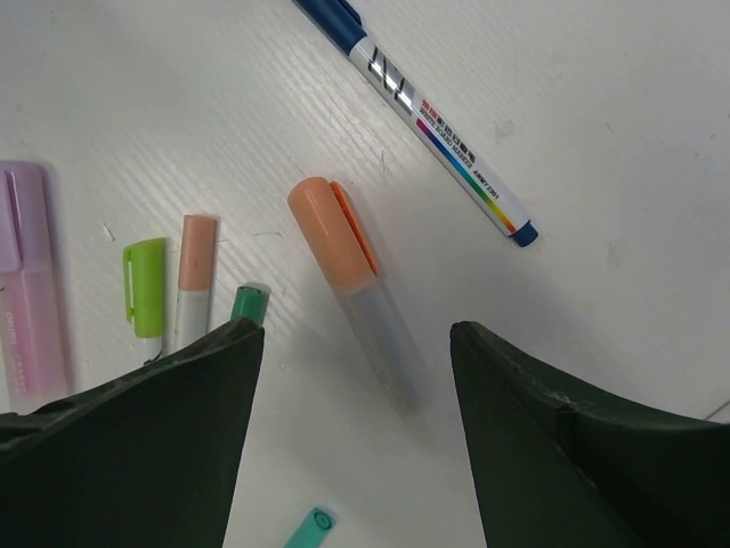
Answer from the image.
The teal cap at (252, 297) would vanish from the frame earliest under a pan in which direction, right or left?
Answer:
Right
Reading the image line by line, starting at the top like a page of text, which of the teal cap at (252, 297) or the orange cap at (321, 204) comes later?
Answer:
The teal cap
Suppose a fan blew on the teal cap at (252, 297) from the side that faces the centre of the picture. Which way would it get pushed, left or right?
Answer:
Left
